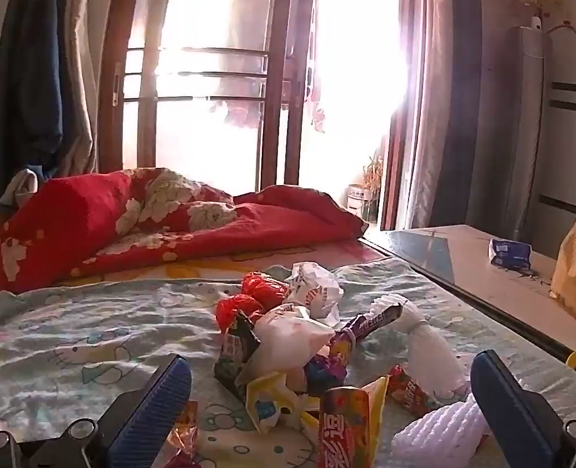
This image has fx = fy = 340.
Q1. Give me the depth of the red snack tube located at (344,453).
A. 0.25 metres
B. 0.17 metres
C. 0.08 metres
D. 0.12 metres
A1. B

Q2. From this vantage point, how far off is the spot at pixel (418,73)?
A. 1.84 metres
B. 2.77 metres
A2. A

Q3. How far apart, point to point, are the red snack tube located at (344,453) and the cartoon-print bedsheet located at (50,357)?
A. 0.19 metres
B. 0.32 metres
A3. B

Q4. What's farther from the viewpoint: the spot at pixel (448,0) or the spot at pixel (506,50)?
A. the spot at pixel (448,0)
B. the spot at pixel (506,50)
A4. B

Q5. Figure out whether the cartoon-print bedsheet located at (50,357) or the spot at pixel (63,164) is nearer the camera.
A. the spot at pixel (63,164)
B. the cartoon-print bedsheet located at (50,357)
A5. B

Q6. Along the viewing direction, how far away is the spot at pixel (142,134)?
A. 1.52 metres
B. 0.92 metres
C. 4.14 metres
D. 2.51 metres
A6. A

